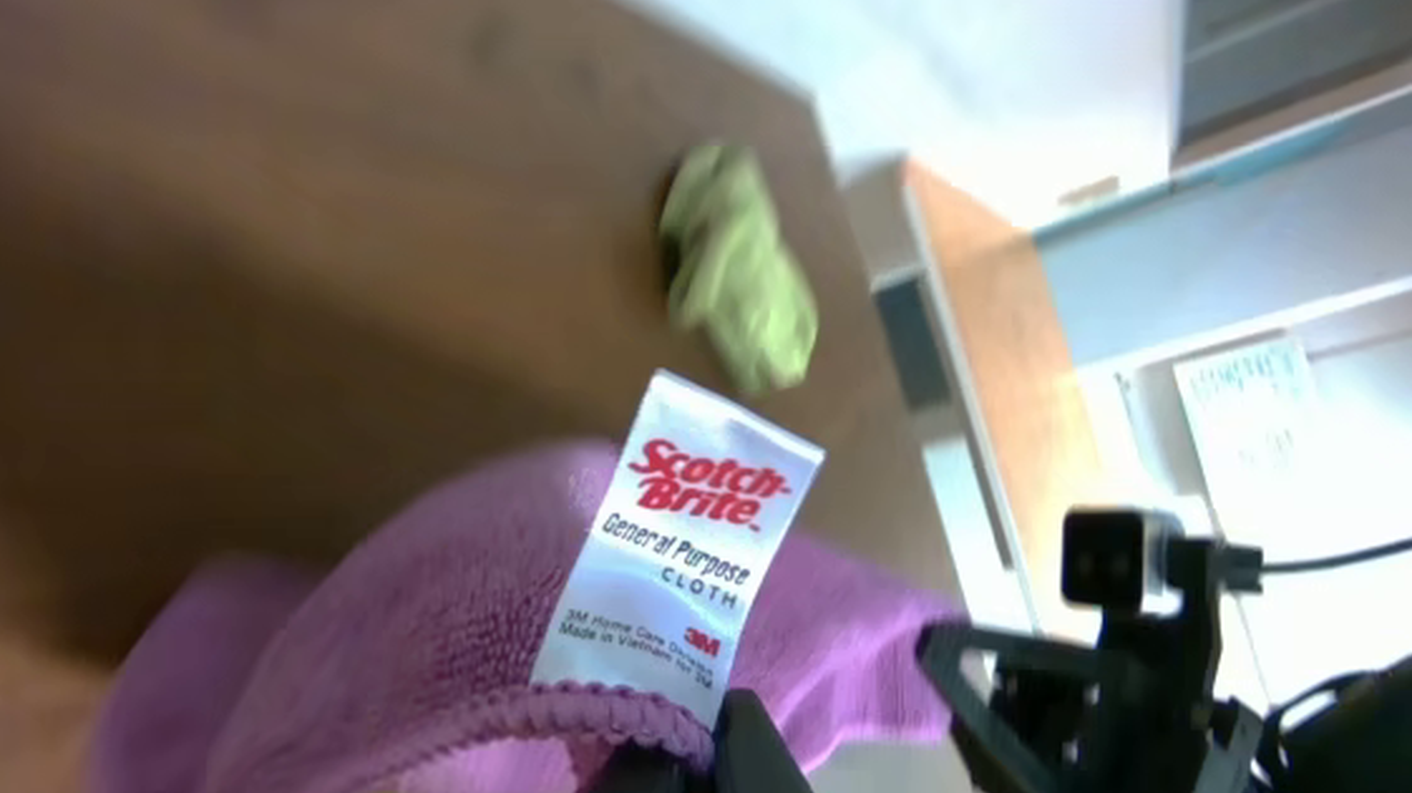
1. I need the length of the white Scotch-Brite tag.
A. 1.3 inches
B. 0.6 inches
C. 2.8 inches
A
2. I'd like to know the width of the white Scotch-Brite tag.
0.8 inches
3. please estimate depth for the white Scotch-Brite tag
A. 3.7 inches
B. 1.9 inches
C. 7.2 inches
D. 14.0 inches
A
